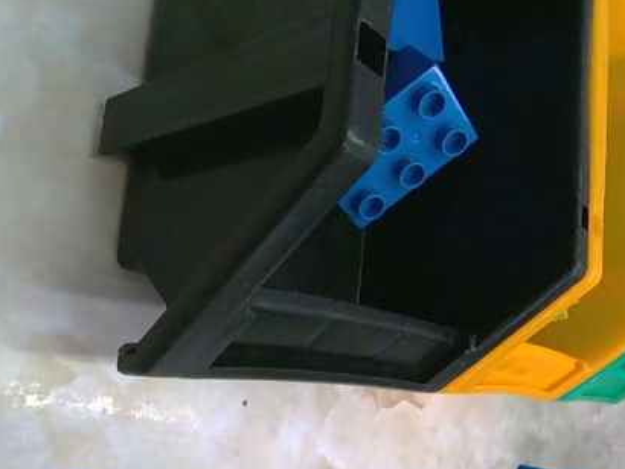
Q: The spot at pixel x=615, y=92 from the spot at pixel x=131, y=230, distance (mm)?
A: 254 mm
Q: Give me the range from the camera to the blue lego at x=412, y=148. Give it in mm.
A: 186 mm
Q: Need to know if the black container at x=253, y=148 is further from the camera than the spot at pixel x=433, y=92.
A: no
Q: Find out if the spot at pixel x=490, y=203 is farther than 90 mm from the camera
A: yes
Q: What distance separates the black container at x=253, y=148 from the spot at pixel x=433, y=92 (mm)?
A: 77 mm
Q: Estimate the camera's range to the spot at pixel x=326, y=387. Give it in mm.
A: 208 mm
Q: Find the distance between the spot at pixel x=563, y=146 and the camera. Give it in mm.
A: 185 mm
